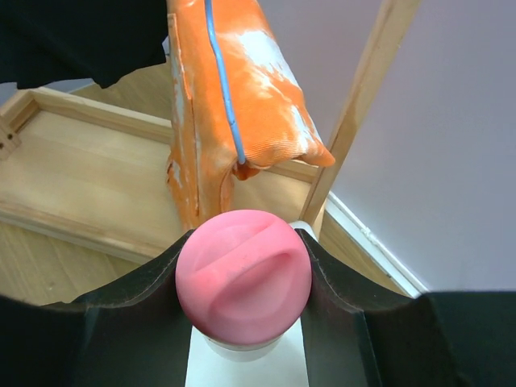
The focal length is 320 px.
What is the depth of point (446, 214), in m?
0.405
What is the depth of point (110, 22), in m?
0.277
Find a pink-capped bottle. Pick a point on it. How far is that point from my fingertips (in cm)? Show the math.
Where the fingertips would meet: pixel (247, 237), depth ≈ 14.9 cm
Pink-capped bottle: pixel (244, 270), depth ≈ 9.3 cm
Forward = object depth − fingertip depth = 9.3 − 14.9 = -5.6 cm
Right of the fingertips ≈ 0.2 cm
Down from the fingertips ≈ 0.2 cm
Straight-line distance = √(forward² + right² + down²) = √((-5.6)² + 0.2² + 0.2²) = 5.6 cm
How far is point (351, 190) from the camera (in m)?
0.536
